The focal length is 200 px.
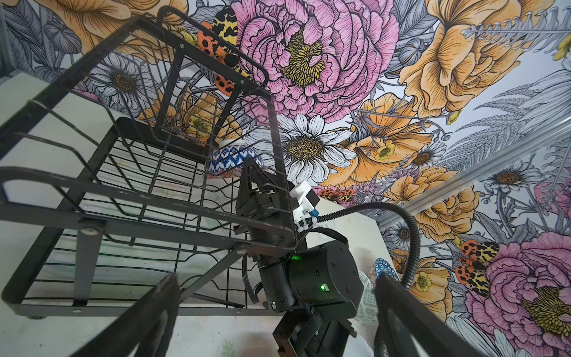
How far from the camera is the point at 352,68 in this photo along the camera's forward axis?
43.8 centimetres

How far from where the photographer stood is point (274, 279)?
258 mm

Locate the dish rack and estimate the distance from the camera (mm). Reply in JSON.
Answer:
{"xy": [82, 265], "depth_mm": 145}

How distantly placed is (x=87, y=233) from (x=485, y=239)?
0.95 metres

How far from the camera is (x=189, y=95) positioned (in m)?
0.45

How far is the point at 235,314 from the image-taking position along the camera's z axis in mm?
335

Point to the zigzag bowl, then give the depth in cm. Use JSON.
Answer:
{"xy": [232, 162], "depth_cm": 33.9}

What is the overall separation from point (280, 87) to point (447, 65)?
37.8cm

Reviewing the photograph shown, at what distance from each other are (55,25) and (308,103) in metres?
0.49

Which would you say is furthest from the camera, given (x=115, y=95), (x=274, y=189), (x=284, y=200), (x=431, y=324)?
(x=115, y=95)

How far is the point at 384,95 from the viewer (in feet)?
1.60

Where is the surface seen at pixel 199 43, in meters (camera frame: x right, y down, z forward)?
(-0.152, -0.230, 0.380)

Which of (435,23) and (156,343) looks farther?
(435,23)

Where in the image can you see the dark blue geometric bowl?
(384,268)

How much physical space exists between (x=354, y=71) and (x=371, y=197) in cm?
51.2

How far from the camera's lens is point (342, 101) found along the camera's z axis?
49.1cm

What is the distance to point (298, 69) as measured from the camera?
1.410 feet

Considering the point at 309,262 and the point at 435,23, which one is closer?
the point at 309,262

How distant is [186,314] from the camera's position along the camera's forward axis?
0.925 feet

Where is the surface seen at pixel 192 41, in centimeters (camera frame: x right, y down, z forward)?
(-16.3, -23.1, 37.6)
